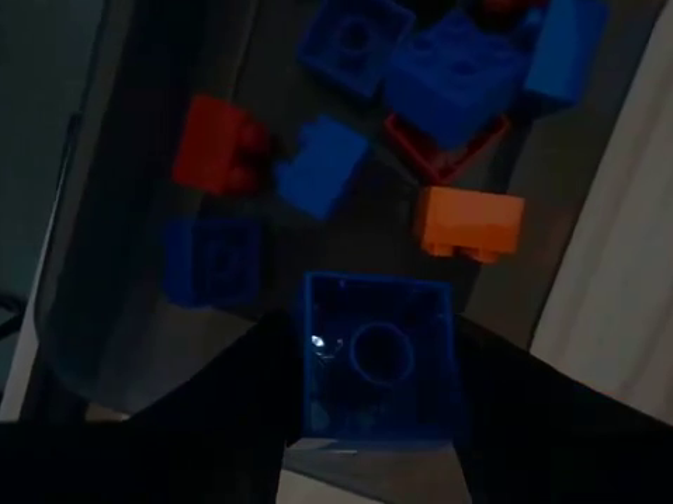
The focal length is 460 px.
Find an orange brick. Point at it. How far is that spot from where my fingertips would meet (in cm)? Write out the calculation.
Where the fingertips would meet: at (371, 334), depth: about 11.0 cm
Orange brick: at (468, 221), depth: about 15.0 cm
Forward = object depth - fingertip depth = 15.0 - 11.0 = 4.0 cm
Right of the fingertips: about 3.6 cm
Down from the fingertips: about -3.0 cm
Straight-line distance = sqrt(forward^2 + right^2 + down^2) = sqrt(4.0^2 + 3.6^2 + (-3.0)^2) = 6.2 cm
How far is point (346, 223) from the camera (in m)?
0.188
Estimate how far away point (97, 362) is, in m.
0.197
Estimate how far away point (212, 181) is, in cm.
15.7
